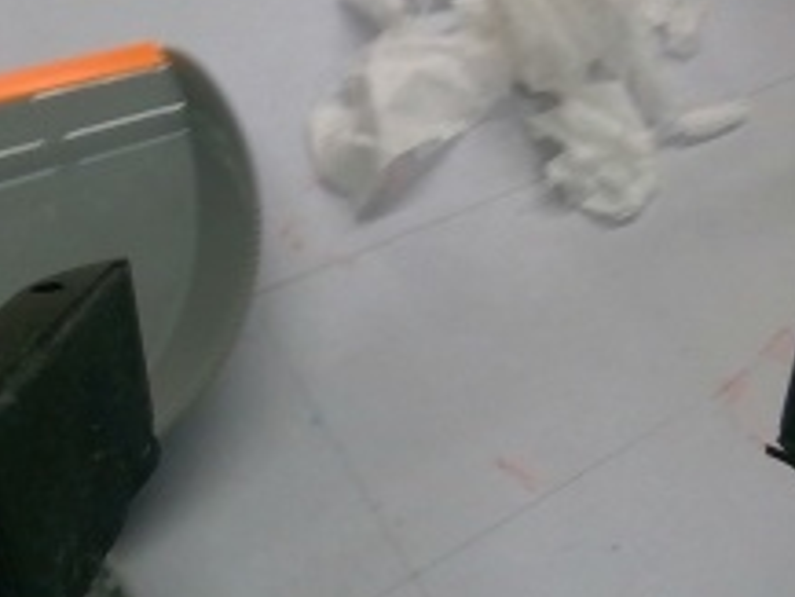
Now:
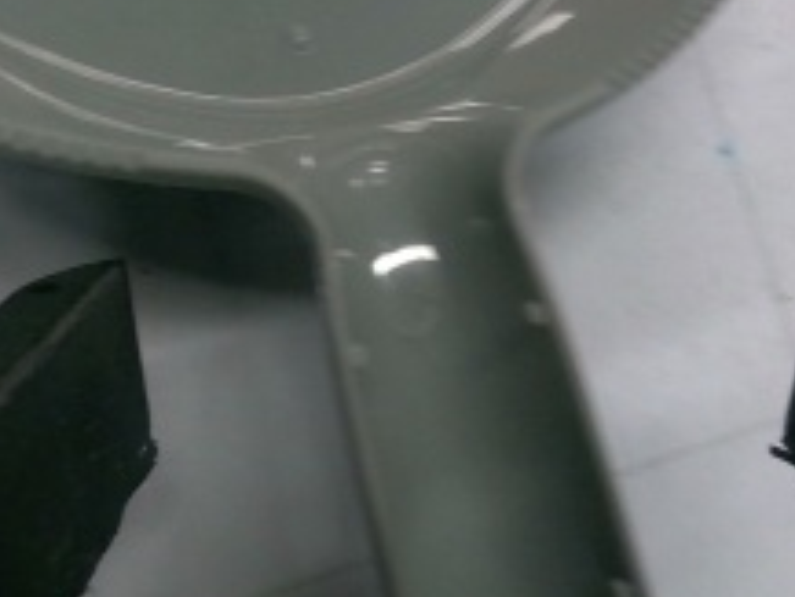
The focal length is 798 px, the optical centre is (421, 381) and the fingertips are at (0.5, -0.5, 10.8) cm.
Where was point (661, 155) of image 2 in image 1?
[269, 435]
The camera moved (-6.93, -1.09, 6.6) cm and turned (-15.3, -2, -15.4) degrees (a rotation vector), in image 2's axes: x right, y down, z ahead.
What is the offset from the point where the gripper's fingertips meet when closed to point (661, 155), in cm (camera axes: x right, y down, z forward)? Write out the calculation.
In image 1: (269, 435)
Lens distortion: small
Without the rotation = (269, 435) rotated by (15.3, 2, 15.4) degrees = (314, 183)
Shift in x = 314 − 661 = -347 px
Pixels from centre = 314 − 421 = -107 px
Depth = (focal length × move right − pixels from centre × move ahead) / shift = (798 × (-6.93) − (-107) × 6.6) / (-347) = (-5530.14 − (-706.2)) / (-347) = -4823.94 / (-347) = 13.9 cm
Right of the camera = (x − centre x) × depth / focal length = (661 − 421) × 13.9 / 798 = 4.2 cm
Down from the camera = (y − centre y) × depth / focal length = (155 − 381) × 13.9 / 798 = -3.9 cm
From the fingertips = (right, down, depth) − fingertips = (4.2, -3.9, 13.9) − (0.5, -0.5, 10.8) = (3.7, -3.4, 3.1) cm
Between the fingers? no
